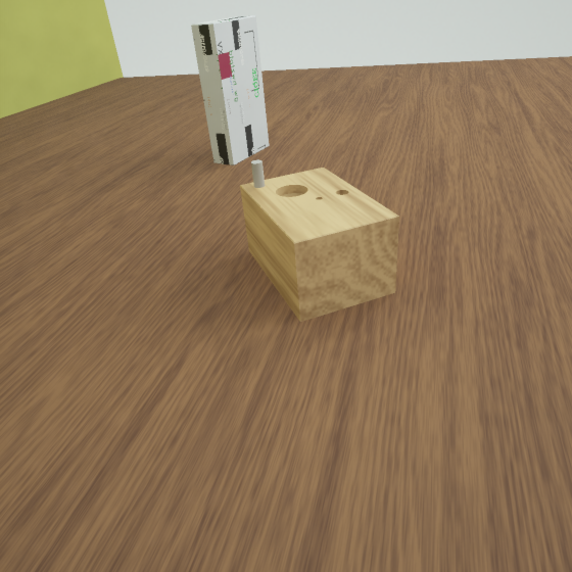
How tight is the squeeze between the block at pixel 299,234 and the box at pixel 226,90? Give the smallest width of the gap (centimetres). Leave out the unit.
18.5
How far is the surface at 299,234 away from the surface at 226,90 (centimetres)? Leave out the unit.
27.7
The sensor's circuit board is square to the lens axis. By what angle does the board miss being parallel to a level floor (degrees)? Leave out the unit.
57
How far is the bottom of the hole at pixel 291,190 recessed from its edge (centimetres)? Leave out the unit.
0.6
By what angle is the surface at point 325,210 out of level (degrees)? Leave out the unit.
0
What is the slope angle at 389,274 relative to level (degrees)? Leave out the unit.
90
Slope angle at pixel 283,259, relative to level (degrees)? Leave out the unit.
90
